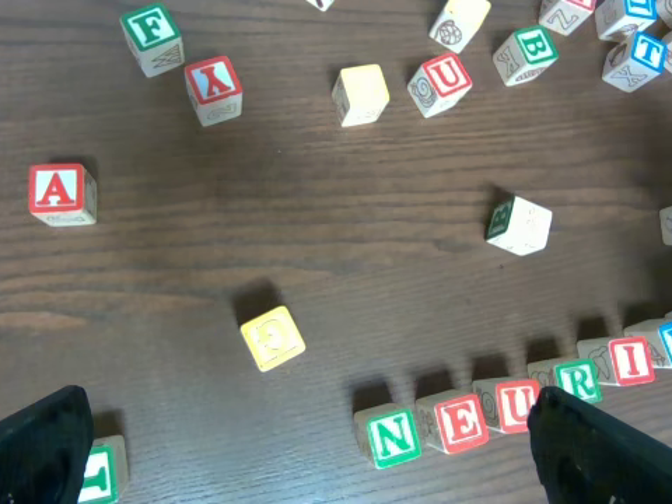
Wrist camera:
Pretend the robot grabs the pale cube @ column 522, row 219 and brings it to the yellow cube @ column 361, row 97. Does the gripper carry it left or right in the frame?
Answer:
left
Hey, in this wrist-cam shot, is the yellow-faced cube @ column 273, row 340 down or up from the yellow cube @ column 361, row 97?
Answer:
down
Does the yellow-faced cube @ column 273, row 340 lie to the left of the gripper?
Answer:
yes
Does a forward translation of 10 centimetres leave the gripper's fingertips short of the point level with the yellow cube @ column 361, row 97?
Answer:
yes
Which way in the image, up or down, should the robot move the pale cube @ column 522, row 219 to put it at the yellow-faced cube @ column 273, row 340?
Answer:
down
